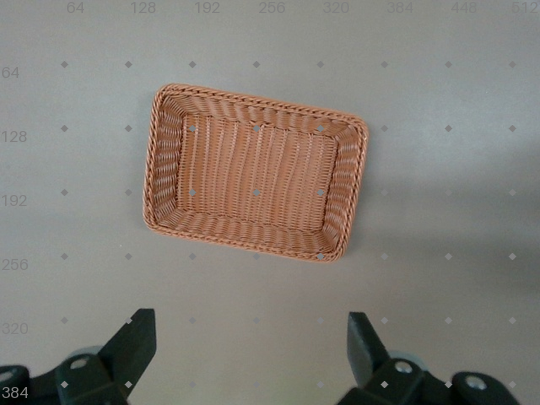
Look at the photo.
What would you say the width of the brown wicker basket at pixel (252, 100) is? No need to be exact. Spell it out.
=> twenty-four centimetres
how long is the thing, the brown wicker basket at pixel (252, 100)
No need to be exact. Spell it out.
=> thirty-five centimetres
